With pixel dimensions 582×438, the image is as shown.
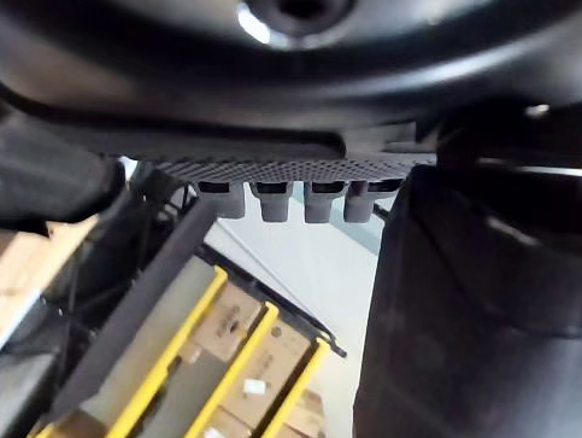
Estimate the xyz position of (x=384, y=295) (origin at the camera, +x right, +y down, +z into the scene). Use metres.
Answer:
(0.017, 0.013, 0.062)

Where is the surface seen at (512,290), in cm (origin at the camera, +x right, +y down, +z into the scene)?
(2.7, 0.9, 4.3)

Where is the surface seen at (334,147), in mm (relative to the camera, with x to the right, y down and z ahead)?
(7, -12, 62)

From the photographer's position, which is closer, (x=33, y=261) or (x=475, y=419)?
(x=475, y=419)

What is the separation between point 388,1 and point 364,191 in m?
0.08

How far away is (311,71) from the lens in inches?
1.97

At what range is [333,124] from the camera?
0.183ft

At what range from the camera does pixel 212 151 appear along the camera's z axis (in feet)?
0.21

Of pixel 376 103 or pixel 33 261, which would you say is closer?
pixel 376 103

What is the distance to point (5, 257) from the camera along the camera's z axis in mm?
557

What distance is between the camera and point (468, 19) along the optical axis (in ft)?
0.15

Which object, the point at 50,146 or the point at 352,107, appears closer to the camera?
the point at 352,107

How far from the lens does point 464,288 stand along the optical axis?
48mm

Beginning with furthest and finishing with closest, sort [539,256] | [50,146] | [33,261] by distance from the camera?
[33,261], [50,146], [539,256]

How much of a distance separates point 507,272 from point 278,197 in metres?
0.10

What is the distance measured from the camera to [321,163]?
0.258ft

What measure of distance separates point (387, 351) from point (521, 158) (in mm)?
36

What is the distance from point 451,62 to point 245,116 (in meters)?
0.03

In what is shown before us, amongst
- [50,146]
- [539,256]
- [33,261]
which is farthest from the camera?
[33,261]

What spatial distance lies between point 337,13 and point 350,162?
3.2cm

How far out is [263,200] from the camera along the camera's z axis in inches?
5.74

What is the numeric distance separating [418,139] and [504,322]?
30 mm

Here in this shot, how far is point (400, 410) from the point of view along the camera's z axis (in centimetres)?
5.6
